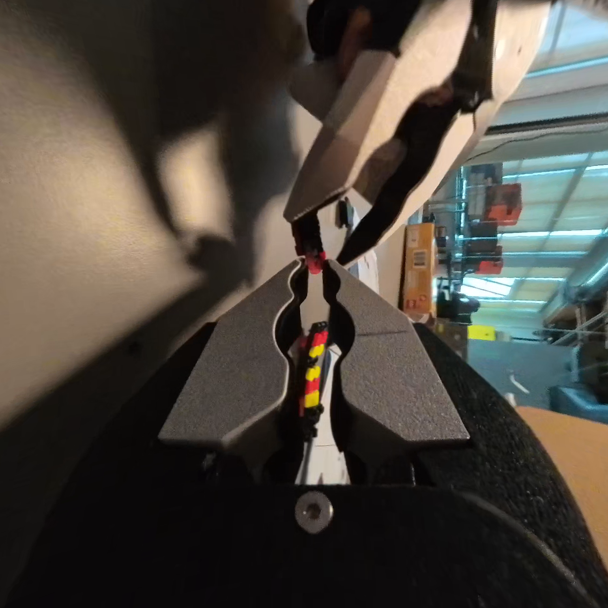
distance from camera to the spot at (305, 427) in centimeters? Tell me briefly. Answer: About 20.5cm from the camera.
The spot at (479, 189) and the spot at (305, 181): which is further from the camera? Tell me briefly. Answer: Farther: the spot at (479, 189)
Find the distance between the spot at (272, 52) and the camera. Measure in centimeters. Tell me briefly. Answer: 15.9cm from the camera.
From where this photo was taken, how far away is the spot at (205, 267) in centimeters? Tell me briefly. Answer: Close to 12.9cm.
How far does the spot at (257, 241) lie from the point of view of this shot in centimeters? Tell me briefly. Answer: It's about 16.0cm away.
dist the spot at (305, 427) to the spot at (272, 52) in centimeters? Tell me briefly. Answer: 21.3cm or so.
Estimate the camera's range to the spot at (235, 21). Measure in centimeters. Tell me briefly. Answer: It's about 13.4cm away.
